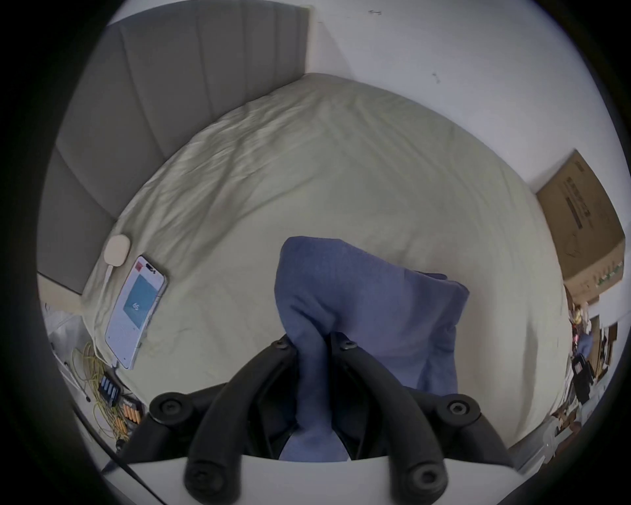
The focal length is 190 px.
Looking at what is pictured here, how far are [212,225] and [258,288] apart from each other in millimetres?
114

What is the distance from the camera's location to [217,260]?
0.213m

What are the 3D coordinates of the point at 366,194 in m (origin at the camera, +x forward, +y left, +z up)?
(0.281, -0.081, 0.093)

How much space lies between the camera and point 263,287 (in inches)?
8.15

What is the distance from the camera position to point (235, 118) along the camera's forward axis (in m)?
0.360

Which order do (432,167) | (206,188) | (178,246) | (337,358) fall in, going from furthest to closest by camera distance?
(432,167) > (206,188) > (178,246) > (337,358)

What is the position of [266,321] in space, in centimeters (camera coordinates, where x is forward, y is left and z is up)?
(19.2, 5.5, -7.5)

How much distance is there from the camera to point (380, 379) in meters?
0.060

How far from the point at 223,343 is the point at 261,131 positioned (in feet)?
1.295

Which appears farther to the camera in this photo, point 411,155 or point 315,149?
point 411,155

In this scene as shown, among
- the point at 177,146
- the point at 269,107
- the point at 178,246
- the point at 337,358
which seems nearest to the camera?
the point at 337,358

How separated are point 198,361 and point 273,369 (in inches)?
6.41

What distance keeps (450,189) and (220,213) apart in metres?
0.445

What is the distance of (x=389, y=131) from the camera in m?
0.393

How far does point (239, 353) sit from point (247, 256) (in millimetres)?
115

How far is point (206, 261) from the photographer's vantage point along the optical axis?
211 mm

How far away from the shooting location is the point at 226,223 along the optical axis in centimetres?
23.6

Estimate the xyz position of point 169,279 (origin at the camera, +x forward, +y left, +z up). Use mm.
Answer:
(194, 191, -34)

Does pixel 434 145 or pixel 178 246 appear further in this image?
pixel 434 145

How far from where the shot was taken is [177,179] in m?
0.260

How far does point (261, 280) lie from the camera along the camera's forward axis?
21.0cm

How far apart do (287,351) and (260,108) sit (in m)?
0.558

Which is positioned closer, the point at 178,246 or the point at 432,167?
the point at 178,246
